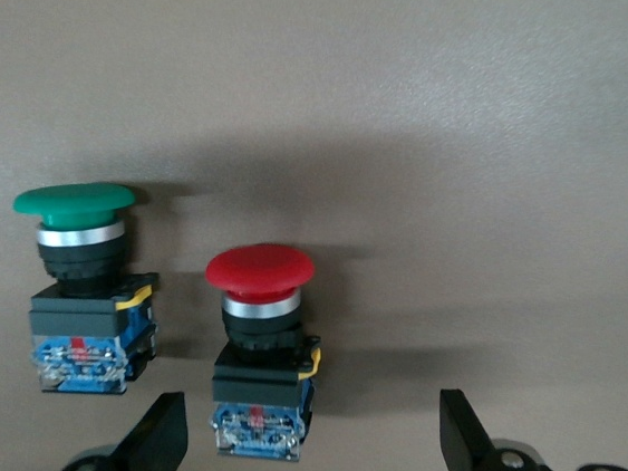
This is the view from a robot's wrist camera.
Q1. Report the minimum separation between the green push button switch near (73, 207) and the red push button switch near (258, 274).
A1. 3.9 centimeters

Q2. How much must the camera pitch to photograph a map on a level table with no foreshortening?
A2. 15 deg

